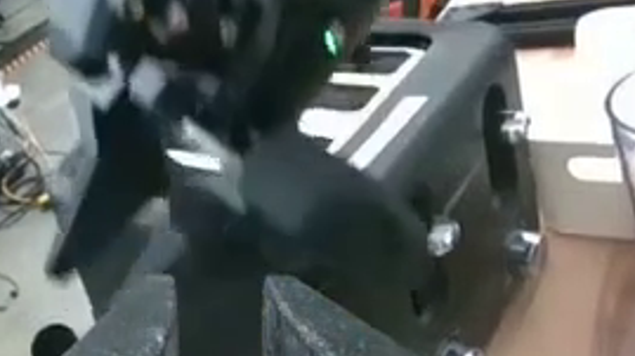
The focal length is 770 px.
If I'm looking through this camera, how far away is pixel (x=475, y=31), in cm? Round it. Somewhere near 48 centimeters.
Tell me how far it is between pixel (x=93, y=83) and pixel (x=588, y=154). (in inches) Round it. Just about 13 inches.
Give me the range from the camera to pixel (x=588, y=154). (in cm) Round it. About 51 centimeters from the camera.
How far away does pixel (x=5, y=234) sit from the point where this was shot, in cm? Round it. It's roughly 252 centimeters from the lens.
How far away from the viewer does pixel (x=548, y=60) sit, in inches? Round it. Depth: 31 inches.
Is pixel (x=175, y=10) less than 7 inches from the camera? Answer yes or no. no
